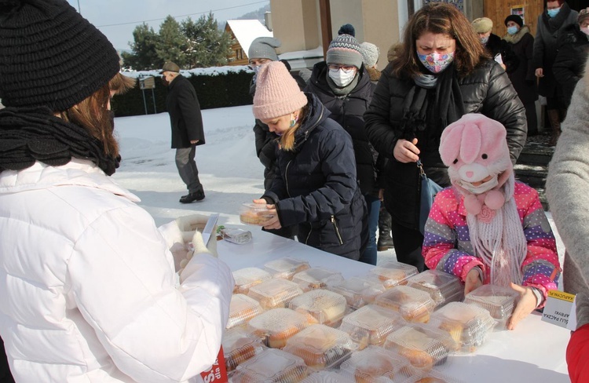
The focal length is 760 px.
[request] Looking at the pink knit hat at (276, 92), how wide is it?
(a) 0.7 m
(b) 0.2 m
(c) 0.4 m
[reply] (b) 0.2 m
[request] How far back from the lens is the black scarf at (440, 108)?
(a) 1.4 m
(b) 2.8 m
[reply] (b) 2.8 m
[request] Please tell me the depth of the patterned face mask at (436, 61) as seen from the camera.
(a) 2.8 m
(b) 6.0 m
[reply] (a) 2.8 m
